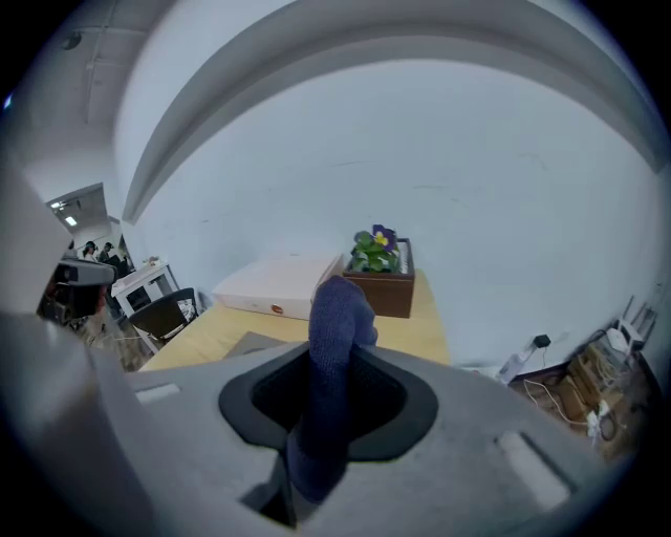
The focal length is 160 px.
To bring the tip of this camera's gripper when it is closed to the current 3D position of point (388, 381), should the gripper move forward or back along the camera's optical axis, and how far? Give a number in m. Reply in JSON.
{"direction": "back", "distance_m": 0.043}

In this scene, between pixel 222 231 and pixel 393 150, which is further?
pixel 222 231

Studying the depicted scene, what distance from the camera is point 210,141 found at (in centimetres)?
44.0

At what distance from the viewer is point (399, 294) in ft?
0.861

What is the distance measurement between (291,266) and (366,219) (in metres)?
0.242

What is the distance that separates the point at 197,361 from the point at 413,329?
1.421 ft

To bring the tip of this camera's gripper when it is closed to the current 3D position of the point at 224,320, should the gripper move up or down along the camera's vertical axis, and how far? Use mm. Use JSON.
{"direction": "down", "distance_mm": 89}

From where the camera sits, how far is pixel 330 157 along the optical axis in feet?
1.221

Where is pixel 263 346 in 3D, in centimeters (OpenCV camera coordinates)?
(-10.6, 12.2, 21.4)

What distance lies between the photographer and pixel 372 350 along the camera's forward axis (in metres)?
0.087

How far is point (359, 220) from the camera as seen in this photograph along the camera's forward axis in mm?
427

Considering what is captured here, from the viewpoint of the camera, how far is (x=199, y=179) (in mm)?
542

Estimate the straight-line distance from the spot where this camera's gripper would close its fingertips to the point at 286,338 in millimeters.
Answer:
216

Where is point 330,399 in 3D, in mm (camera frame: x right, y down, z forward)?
(-2, 81, 80)

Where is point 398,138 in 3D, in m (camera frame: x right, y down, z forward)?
(0.156, -0.304, 0.302)

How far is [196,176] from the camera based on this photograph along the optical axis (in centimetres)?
54.0

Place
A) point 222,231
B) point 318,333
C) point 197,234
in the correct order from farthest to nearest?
point 197,234
point 222,231
point 318,333

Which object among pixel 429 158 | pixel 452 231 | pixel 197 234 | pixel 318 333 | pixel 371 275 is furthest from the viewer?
pixel 197 234

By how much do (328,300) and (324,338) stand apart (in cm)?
2.3

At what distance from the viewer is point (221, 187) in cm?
52.3

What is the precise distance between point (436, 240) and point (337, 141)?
371 mm

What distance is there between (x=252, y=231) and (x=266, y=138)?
0.330 meters

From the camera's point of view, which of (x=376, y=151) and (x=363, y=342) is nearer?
(x=363, y=342)

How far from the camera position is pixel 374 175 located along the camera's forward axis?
36.1 cm

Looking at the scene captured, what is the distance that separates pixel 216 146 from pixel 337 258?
2.120 feet

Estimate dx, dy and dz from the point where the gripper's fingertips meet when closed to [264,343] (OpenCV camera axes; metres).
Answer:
(-0.099, 0.067, 0.113)

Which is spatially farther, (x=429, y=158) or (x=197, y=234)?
(x=197, y=234)
